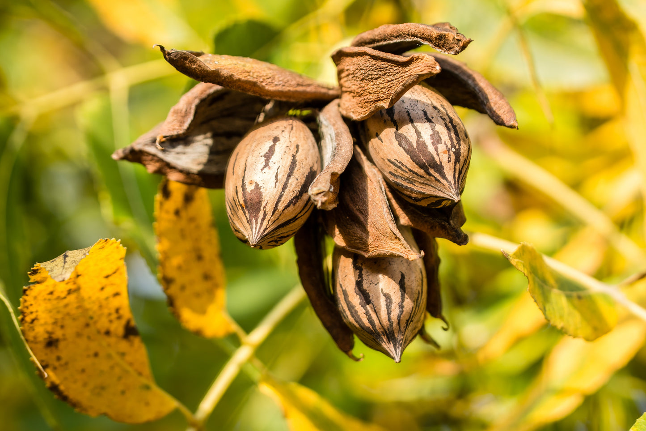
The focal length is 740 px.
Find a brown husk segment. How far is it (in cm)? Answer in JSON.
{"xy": [249, 76], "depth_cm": 19.5}
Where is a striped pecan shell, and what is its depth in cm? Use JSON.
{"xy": [271, 182], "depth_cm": 18.6}
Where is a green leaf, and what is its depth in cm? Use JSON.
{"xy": [564, 297], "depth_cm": 22.2}
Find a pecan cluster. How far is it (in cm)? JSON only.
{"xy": [339, 168], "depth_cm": 18.2}
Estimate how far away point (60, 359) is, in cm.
22.0
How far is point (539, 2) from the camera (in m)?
0.299
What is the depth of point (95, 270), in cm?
21.3
